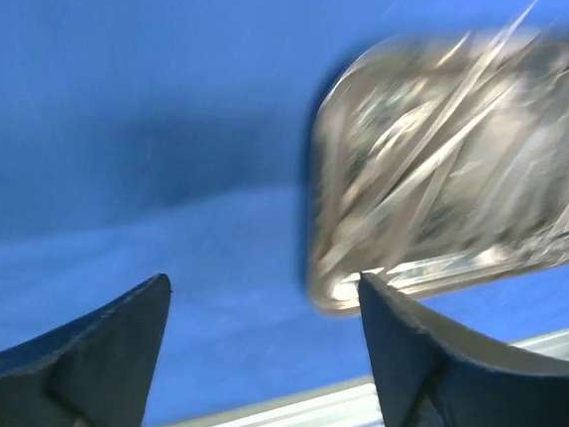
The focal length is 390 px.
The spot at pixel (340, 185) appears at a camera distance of 0.211 m.
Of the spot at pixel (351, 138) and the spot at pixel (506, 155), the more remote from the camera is the spot at pixel (506, 155).
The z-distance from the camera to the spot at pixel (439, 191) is 0.233 m.
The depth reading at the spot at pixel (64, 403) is 0.074 m.
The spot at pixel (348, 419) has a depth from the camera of 0.348 m.
